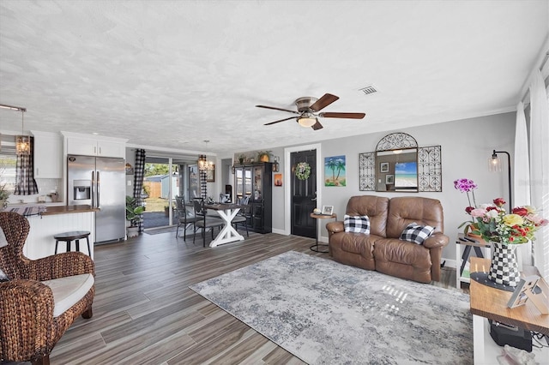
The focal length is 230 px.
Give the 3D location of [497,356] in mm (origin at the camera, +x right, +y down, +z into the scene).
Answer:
(1554, 1214, 1604)

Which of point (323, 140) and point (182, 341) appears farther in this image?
point (323, 140)

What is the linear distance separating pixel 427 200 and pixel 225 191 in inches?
235

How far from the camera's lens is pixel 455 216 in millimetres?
3719

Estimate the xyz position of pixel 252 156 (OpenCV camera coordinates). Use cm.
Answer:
(-66, -79, 696)

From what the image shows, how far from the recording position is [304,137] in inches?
209

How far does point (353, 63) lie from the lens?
204cm

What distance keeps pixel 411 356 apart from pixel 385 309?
69cm

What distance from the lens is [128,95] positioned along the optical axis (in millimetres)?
2738

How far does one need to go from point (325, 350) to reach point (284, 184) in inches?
174

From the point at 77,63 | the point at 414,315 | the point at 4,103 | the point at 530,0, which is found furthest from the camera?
the point at 4,103

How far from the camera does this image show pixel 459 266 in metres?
3.07

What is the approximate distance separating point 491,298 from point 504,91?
2.51 meters

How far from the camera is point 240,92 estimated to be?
2.65 m

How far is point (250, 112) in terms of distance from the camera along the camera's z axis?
3.44 meters

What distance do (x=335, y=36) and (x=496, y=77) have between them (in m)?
1.95

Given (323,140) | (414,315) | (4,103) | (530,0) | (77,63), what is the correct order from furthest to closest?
1. (323,140)
2. (4,103)
3. (414,315)
4. (77,63)
5. (530,0)

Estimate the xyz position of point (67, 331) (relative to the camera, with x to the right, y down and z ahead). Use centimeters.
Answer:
(-193, 139, 215)

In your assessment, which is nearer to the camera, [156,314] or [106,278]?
[156,314]

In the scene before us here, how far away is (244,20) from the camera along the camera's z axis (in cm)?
149

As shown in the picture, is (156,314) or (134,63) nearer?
(134,63)

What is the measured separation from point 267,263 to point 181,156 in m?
5.05

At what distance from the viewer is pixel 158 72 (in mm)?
2180
